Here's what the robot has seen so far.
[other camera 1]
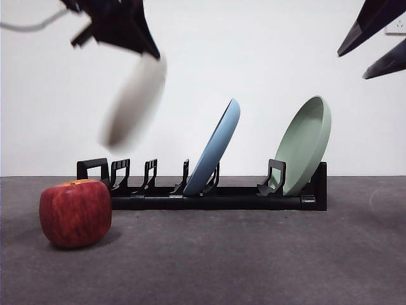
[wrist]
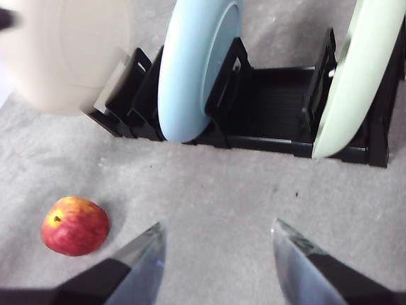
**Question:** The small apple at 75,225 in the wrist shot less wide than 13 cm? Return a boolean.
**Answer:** True

